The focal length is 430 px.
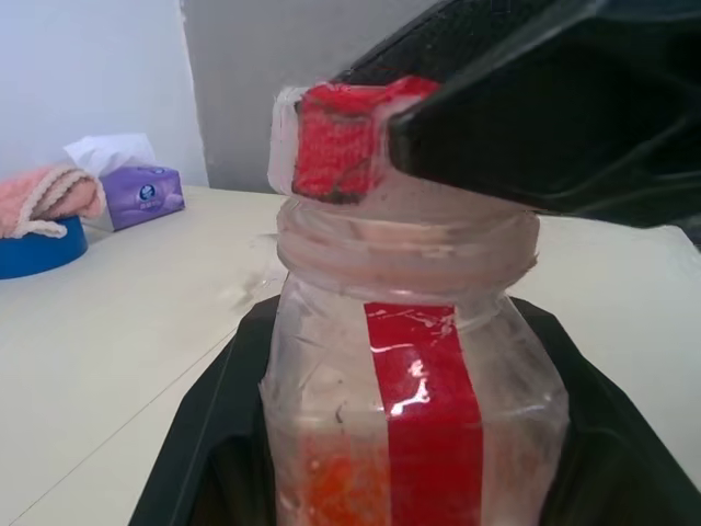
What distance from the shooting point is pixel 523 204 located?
2.22 inches

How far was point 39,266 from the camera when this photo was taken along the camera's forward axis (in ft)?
1.58

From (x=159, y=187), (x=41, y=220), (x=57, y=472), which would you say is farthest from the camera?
(x=159, y=187)

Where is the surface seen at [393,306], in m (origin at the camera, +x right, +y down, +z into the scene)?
(0.006, 0.006, 0.061)

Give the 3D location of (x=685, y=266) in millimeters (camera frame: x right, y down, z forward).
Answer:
(335, 2, 427)

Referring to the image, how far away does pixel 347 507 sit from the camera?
58mm

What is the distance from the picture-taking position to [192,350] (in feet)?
1.11

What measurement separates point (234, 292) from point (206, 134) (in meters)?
0.55

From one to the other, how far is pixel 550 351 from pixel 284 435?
0.04 meters

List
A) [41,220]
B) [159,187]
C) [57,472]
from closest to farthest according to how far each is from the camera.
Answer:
[57,472] < [41,220] < [159,187]

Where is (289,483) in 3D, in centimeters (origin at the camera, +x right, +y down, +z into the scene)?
(-0.8, 3.1, 6.0)

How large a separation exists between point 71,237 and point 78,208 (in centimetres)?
4.2

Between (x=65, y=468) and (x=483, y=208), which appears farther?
(x=65, y=468)

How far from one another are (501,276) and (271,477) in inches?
1.70

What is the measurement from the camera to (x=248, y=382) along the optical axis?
6.4 centimetres

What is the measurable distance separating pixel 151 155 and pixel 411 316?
0.71 metres

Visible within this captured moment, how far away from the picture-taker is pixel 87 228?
57.3cm

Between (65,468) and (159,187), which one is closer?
(65,468)

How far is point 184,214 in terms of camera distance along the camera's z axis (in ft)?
2.19

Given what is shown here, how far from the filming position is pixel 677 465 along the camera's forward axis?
5.6cm

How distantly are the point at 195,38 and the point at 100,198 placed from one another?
41.2 cm

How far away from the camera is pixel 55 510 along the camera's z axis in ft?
0.70

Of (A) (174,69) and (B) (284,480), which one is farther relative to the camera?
(A) (174,69)
